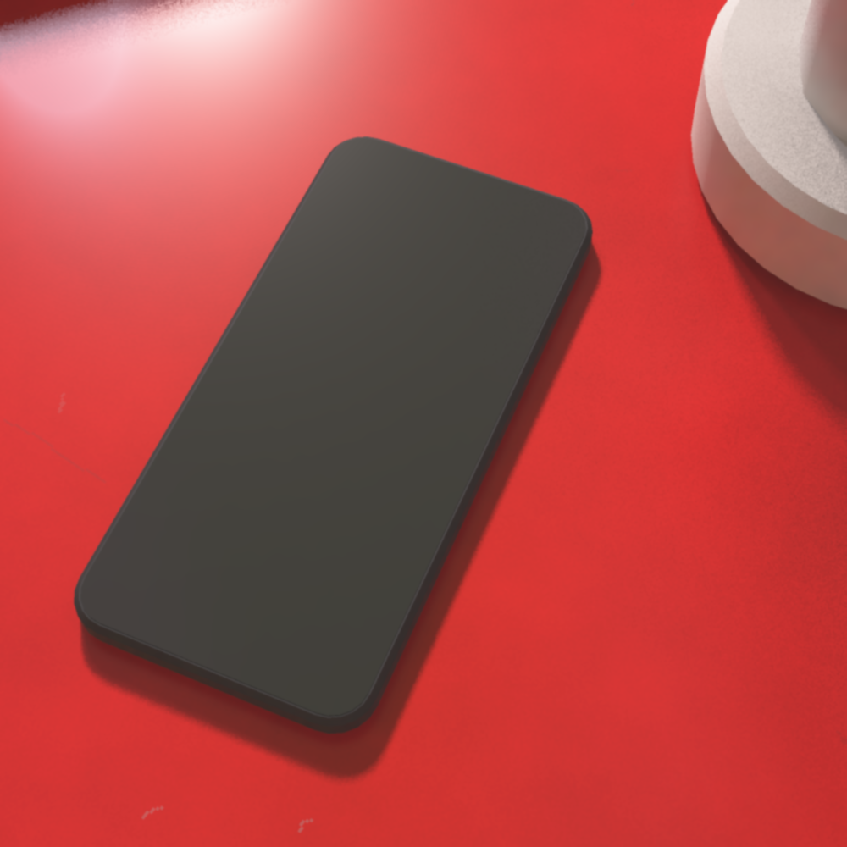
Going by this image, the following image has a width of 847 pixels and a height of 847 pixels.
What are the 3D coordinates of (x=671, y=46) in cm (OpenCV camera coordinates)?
(7.3, -11.1, 46.5)

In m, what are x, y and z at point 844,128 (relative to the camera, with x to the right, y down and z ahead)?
(0.106, -0.075, 0.398)

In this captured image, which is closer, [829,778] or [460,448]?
[829,778]

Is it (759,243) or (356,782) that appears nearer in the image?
(356,782)

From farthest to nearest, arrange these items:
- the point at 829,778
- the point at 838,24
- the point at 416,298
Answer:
the point at 416,298 > the point at 838,24 > the point at 829,778

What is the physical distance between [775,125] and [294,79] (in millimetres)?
143

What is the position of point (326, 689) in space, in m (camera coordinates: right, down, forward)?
(-0.022, 0.061, 0.359)

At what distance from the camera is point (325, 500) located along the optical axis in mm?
383

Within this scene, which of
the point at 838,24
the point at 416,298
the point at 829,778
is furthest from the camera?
the point at 416,298

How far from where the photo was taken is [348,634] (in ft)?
1.200

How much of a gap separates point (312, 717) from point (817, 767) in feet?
0.376

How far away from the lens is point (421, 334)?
0.407m

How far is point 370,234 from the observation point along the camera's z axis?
423mm

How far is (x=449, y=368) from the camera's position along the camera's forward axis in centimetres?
40.1

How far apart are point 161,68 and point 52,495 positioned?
142mm

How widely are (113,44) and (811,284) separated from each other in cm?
21.7

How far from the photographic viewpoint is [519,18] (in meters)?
0.472

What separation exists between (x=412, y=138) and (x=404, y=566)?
0.452 feet

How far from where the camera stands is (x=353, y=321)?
40.9 cm

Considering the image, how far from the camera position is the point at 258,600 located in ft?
1.216

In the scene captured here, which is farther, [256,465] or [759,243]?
[759,243]

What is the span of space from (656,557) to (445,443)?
0.059 m

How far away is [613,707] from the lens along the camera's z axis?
1.194 ft
